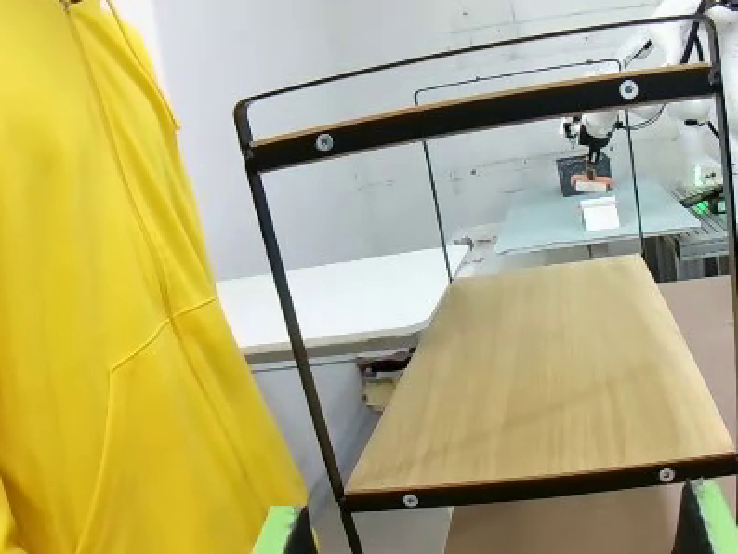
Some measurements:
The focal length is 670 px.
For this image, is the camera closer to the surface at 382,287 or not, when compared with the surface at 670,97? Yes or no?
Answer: no
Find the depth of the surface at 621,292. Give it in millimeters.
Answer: 529
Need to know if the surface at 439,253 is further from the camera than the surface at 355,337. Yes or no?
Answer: yes
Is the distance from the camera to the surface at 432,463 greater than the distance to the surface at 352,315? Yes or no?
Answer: no
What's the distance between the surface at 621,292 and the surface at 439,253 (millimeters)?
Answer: 1034
